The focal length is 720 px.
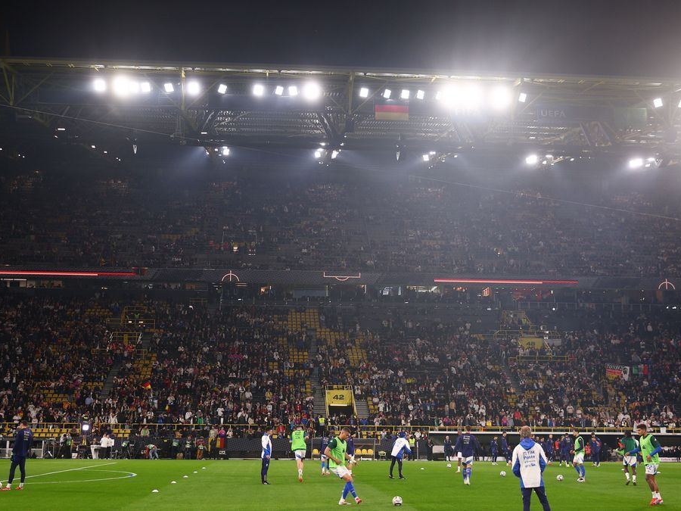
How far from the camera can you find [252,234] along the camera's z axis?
54831mm

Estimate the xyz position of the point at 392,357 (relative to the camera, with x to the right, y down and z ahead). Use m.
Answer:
(3.48, 6.85, 48.53)

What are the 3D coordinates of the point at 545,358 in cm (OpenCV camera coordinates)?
(1438, 720, 5041)

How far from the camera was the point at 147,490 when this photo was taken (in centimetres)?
2013

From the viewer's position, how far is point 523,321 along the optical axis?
178 ft

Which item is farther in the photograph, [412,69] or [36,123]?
[36,123]

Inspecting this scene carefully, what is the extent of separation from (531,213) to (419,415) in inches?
939

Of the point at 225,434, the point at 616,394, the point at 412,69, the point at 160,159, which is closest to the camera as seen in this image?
the point at 412,69

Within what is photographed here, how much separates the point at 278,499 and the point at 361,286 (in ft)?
122

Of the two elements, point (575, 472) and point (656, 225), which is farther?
point (656, 225)

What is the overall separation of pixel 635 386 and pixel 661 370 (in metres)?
2.95

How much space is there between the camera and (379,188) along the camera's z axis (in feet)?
200

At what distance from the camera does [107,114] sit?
34980 millimetres

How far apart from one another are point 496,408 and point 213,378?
57.9 ft

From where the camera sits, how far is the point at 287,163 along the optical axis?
196 ft

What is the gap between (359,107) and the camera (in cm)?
3193

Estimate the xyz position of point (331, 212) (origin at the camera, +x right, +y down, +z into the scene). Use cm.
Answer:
(-69, -346, 5806)

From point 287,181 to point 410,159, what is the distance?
10329mm

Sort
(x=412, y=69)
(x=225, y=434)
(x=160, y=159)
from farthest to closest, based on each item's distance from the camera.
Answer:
(x=160, y=159)
(x=225, y=434)
(x=412, y=69)

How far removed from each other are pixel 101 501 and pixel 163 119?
24.6m

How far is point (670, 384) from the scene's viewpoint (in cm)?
4742

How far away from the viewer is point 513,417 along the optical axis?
43488 millimetres

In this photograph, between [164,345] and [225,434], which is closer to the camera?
[225,434]
